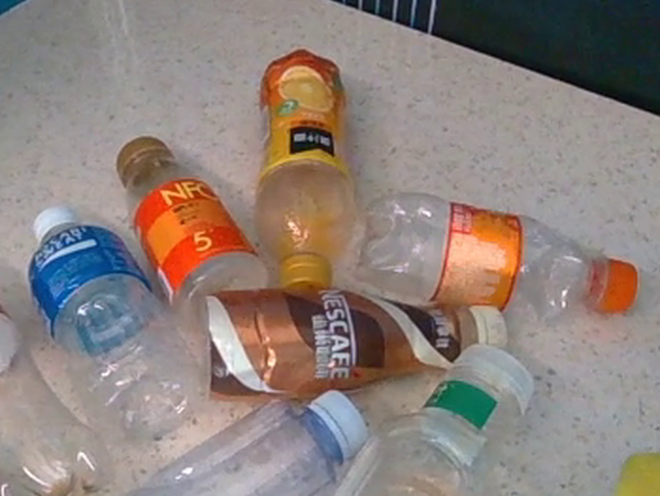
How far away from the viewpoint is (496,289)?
1.399ft

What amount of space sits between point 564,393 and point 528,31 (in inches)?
12.33

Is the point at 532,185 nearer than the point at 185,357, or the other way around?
the point at 185,357

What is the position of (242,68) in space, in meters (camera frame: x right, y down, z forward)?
(-0.076, -0.154, 0.626)

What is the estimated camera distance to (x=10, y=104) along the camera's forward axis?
1.955 ft

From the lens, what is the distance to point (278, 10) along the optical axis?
2.261ft

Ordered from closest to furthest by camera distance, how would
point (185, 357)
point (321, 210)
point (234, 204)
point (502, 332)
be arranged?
point (185, 357)
point (502, 332)
point (321, 210)
point (234, 204)

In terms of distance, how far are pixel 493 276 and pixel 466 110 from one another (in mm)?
204

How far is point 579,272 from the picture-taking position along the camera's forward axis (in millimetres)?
434

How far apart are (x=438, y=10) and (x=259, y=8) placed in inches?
6.63

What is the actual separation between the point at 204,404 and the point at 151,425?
36 millimetres

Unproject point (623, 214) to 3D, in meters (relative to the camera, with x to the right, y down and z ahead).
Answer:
(0.191, -0.023, 0.514)

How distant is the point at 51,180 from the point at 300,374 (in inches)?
10.73

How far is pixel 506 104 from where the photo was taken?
591mm

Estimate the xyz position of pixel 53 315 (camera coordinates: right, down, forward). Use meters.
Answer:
(-0.152, 0.038, 0.392)

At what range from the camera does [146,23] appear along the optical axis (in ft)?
2.22

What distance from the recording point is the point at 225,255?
1.334 ft

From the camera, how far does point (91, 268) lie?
1.298ft

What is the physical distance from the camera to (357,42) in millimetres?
650

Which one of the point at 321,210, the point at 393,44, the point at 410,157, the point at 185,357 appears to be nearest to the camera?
the point at 185,357

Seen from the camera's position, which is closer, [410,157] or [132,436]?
[132,436]

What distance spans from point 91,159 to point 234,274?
0.21 meters

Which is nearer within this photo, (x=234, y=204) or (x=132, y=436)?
(x=132, y=436)
